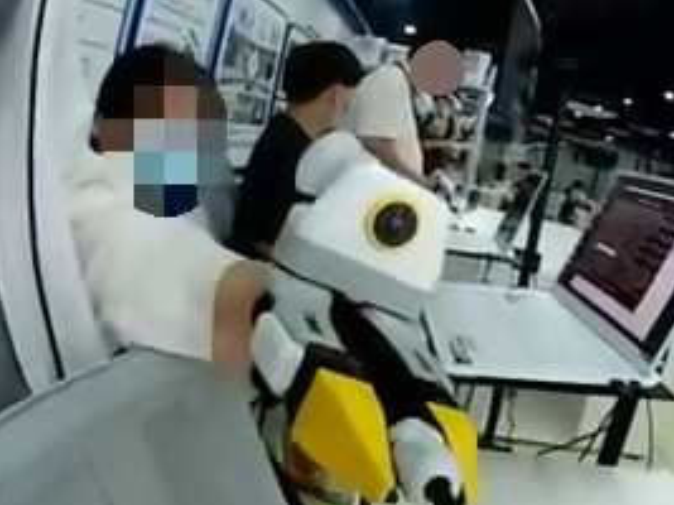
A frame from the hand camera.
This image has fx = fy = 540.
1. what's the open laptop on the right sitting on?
a white table
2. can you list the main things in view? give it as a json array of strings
["robot", "laptop", "tables", "people", "wall posters", "cables"]
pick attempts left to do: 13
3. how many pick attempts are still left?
there are 13 pick attempts left.
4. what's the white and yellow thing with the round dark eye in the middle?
a robot
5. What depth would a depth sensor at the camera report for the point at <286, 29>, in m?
3.075 meters
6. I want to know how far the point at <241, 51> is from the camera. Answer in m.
2.640 meters
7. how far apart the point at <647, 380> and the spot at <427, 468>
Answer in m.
0.497 meters
